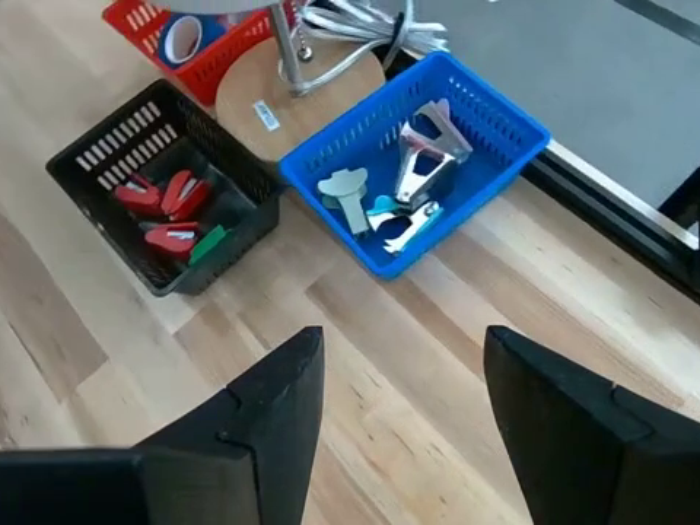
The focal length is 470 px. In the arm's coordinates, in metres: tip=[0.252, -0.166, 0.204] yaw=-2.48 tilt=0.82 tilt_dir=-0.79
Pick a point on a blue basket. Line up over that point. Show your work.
Blue basket: at (346, 143)
Where the gripper would land: (424, 437)
Gap right in the picture ≈ -0.047 m
Gap up in the picture ≈ 0.202 m
Picture right, in the arm's axes = (cos(yaw), sin(yaw)) = (cos(-2.48), sin(-2.48)) = (-0.789, -0.614)
Picture up, in the arm's axes = (-sin(yaw), cos(yaw)) = (0.614, -0.789)
Move = gap right × picture right + gap up × picture up = -0.047 × (-0.789, -0.614) + 0.202 × (0.614, -0.789) = (0.161, -0.131) m
Goal = tip + move = (0.252, -0.166) + (0.161, -0.131) = (0.413, -0.297) m
Length of the move = √(0.161² + (-0.131)²) = 0.208 m
Already lined up (within 0.02 m)? 0.208 ≥ 0.02, so no
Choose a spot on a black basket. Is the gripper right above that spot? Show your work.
Black basket: at (165, 178)
Where the gripper would land: (424, 437)
Gap right in the picture ≈ -0.205 m
Gap up in the picture ≈ 0.204 m
Picture right, in the arm's axes = (cos(yaw), sin(yaw)) = (cos(-2.48), sin(-2.48)) = (-0.789, -0.614)
Picture up, in the arm's axes = (-sin(yaw), cos(yaw)) = (0.614, -0.789)
Move = gap right × picture right + gap up × picture up = -0.205 × (-0.789, -0.614) + 0.204 × (0.614, -0.789) = (0.287, -0.035) m
Goal = tip + move = (0.252, -0.166) + (0.287, -0.035) = (0.539, -0.201) m
Length of the move = √(0.287² + (-0.035)²) = 0.289 m
Lined up (within 0.02 m)? 0.289 ≥ 0.02, so no
